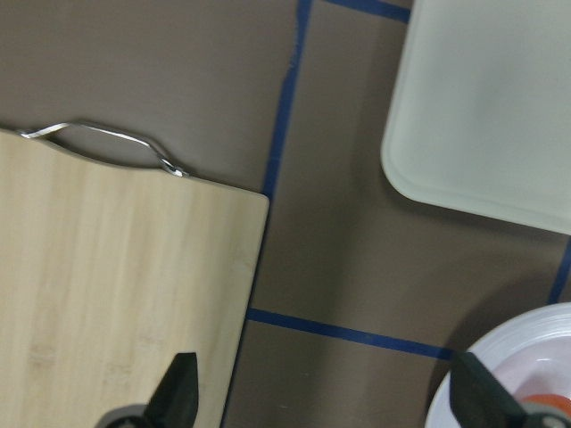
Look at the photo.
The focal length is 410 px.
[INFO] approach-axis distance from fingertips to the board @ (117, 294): 15.8 cm
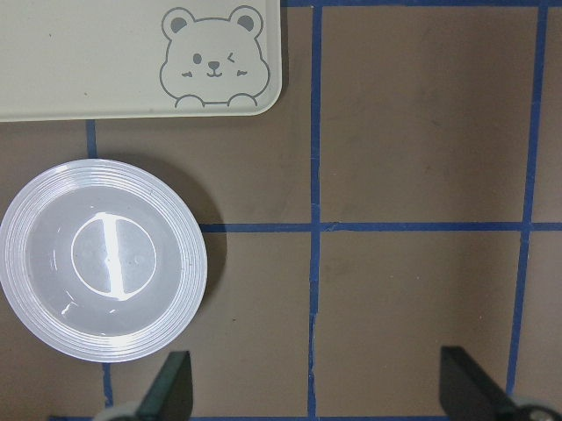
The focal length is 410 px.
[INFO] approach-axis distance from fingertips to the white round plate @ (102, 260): 29.5 cm
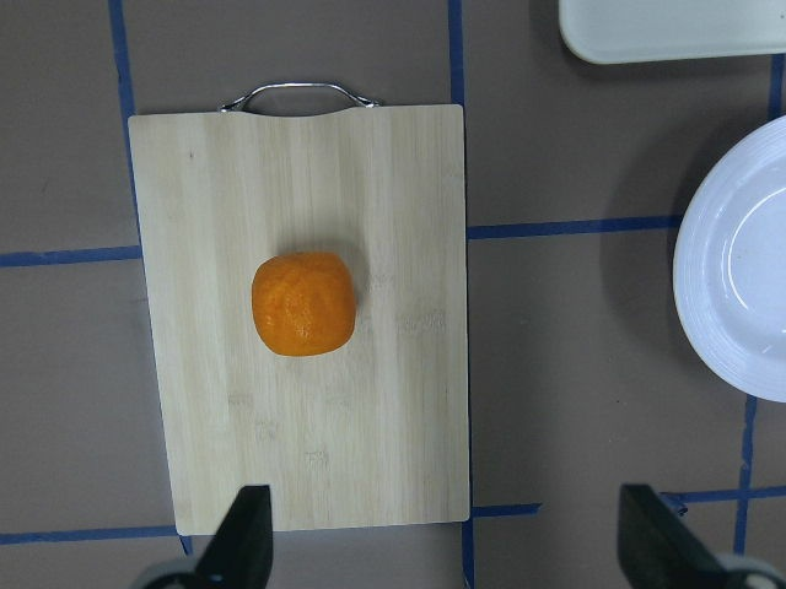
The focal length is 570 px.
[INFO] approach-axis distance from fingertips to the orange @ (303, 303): 20.8 cm
